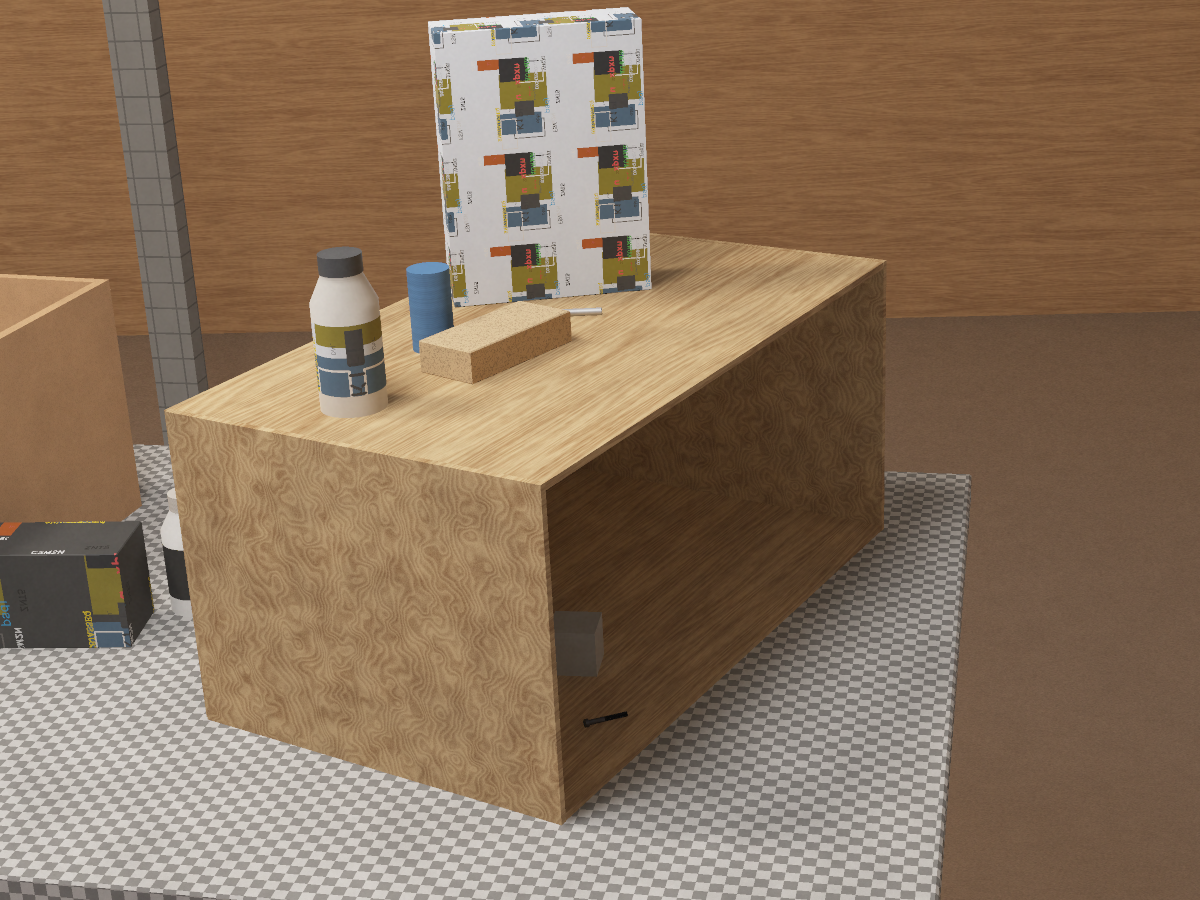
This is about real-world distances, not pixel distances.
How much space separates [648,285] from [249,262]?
123.64 inches

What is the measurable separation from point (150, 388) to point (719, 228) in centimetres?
133.3

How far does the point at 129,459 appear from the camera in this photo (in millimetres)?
1776

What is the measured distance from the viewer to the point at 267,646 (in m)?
1.357

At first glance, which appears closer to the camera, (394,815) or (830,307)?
(394,815)

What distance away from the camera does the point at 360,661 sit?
4.305 feet

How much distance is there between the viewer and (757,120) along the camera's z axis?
433.6 cm

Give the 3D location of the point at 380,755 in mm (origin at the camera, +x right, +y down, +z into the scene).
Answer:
(-152, 211, 1334)

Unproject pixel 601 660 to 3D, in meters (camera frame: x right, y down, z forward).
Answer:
(0.001, 0.159, 1.461)

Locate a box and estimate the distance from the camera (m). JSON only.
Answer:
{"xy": [542, 155], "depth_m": 1.488}

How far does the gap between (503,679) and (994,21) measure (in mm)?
3297

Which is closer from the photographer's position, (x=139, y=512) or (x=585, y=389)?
(x=585, y=389)

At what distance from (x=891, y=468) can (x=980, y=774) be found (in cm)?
109.6

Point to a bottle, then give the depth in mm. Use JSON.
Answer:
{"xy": [347, 337], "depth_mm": 1280}

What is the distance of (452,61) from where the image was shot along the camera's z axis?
4.762ft

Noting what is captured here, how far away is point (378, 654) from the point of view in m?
1.301

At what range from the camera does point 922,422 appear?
151.95 inches

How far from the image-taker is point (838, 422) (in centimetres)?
165.8

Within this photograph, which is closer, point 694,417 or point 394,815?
point 394,815
